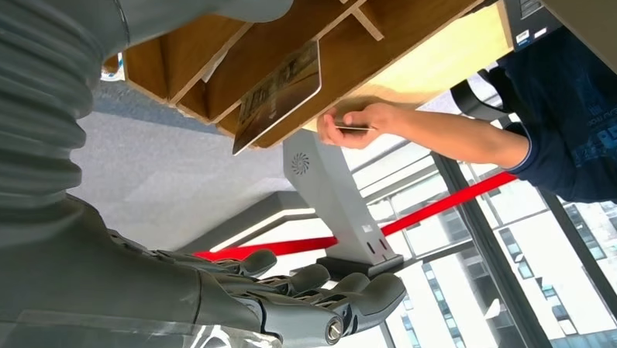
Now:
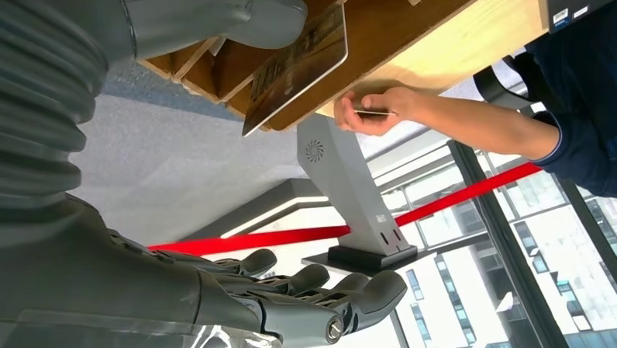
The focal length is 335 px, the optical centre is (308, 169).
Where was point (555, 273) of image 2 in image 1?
[540, 279]
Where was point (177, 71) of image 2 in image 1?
[173, 97]
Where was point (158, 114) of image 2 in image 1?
[143, 129]
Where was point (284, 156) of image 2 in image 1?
[270, 169]
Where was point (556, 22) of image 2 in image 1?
[519, 41]
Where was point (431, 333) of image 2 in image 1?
[421, 344]
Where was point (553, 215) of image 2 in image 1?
[536, 221]
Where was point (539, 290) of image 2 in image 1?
[524, 295]
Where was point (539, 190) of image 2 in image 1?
[521, 197]
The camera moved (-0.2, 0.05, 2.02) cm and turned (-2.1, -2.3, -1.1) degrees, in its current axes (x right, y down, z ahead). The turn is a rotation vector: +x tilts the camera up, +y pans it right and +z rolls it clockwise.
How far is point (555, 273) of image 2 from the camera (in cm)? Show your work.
Match in image 1: (540, 279)
Lens distortion: small
Without the rotation = (540, 279) rotated by (2.1, 2.3, 1.1) degrees = (555, 273)
Parallax in x = 555 − 555 = 0 px, too small to triangulate
Estimated depth ≈ 307.0 cm
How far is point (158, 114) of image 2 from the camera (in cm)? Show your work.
Match in image 1: (143, 129)
Lens distortion: small
Without the rotation = (143, 129) rotated by (2.1, 2.3, 1.1) degrees = (159, 114)
Parallax in x = 159 − 158 = 1 px, too small to triangulate
Estimated depth ≈ 174.4 cm
